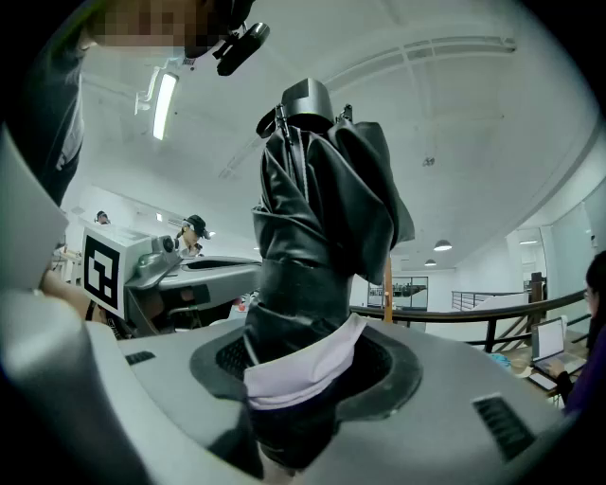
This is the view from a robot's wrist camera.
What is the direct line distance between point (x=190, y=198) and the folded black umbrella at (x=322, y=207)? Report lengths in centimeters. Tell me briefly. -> Measured in 3D, the distance from point (x=190, y=198) to the folded black umbrella at (x=322, y=207) is 454.7 centimeters.
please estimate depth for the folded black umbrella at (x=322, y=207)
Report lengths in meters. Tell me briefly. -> In camera coordinates, the folded black umbrella at (x=322, y=207) has a depth of 0.074 meters.
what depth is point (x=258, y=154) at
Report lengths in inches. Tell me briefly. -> The z-distance from the camera to point (x=258, y=154) is 93.4 inches.
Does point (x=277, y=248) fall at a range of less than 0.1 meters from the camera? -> yes
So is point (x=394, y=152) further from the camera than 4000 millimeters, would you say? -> no
